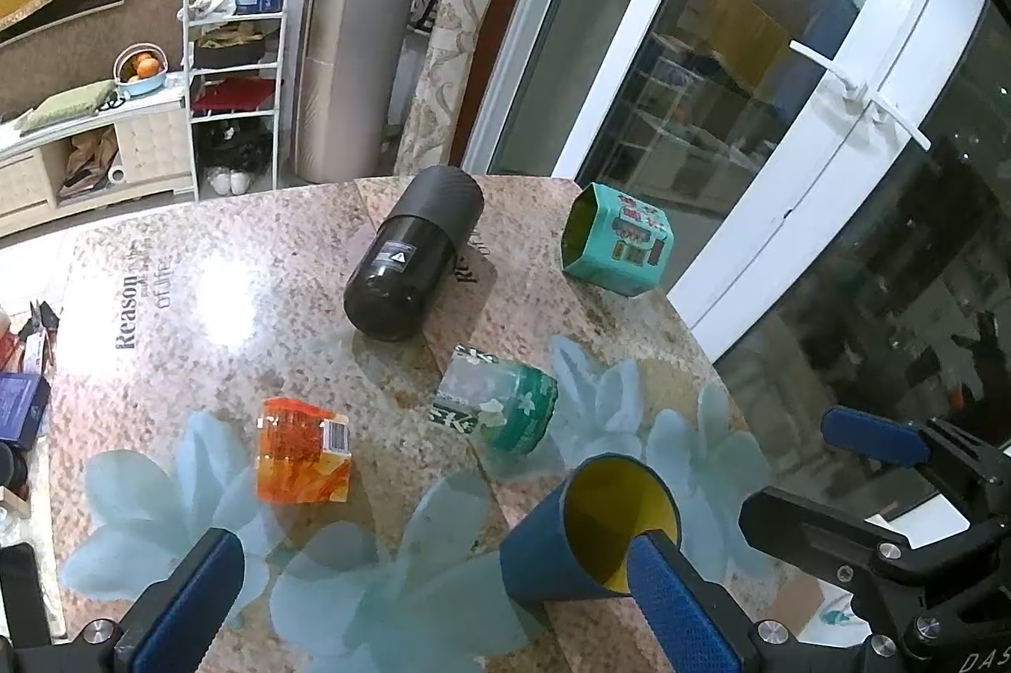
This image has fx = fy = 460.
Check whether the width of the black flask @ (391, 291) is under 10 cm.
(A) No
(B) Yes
(B) Yes
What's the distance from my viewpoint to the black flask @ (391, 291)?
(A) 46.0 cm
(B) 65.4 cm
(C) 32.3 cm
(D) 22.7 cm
(C) 32.3 cm
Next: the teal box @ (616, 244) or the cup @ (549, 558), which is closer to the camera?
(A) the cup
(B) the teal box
(A) the cup
